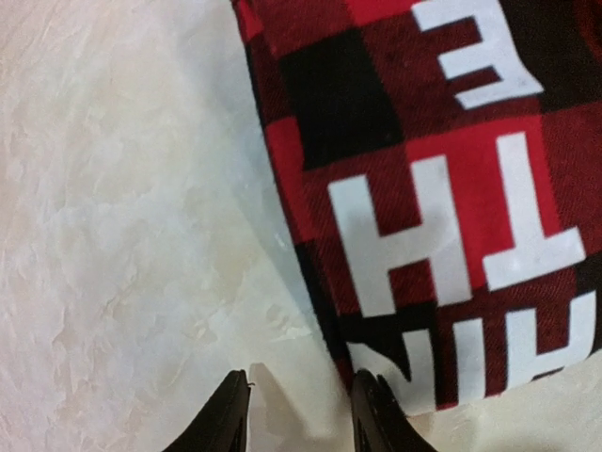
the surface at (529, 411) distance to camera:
82mm
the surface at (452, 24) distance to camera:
64mm
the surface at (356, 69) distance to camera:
71mm
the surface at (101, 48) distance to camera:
135mm
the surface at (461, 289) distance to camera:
67mm
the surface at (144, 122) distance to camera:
122mm
